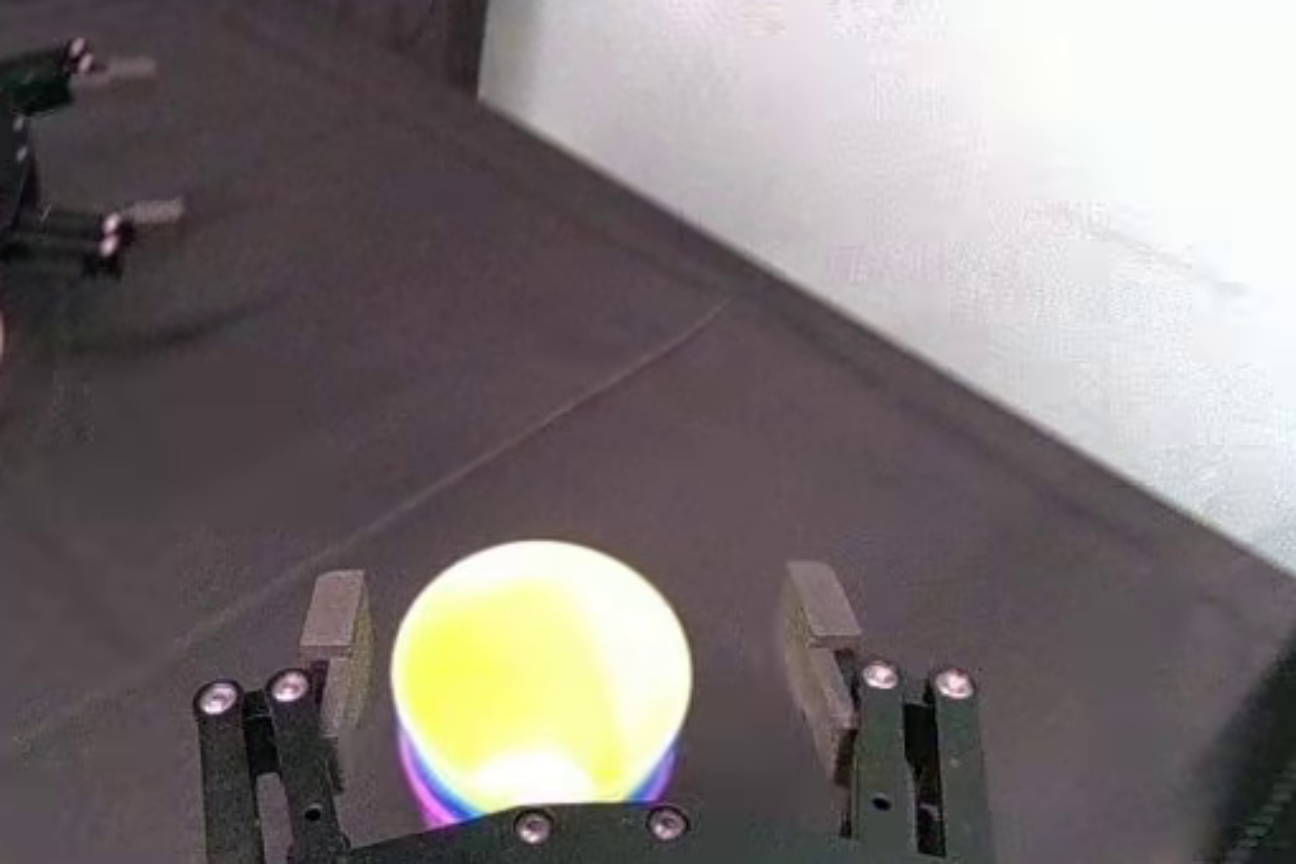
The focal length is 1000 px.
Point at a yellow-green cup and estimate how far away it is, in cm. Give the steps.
Pixel: (542, 664)
Opposite edges: (395, 693), (690, 657)
Size in pixels = sqrt((690 - 395)^2 + (693 - 657)^2) = 297 px
Real size: about 6.4 cm
Distance = focal length * real size / size in pixels = 1000 * 6.4 / 297 = 21.5 cm
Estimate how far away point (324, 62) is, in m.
0.69
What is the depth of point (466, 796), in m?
0.21
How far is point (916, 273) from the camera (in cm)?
76.0
